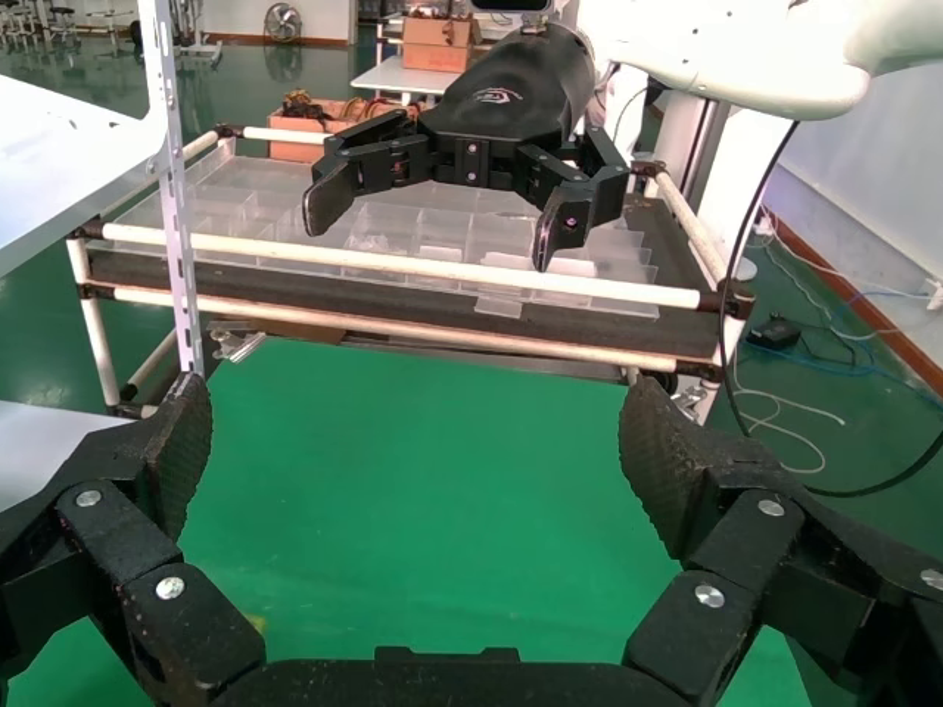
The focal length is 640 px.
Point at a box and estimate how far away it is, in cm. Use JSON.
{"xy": [441, 40], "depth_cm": 419.6}
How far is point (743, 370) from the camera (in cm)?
231.8
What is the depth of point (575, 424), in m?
0.758
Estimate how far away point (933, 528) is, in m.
1.735
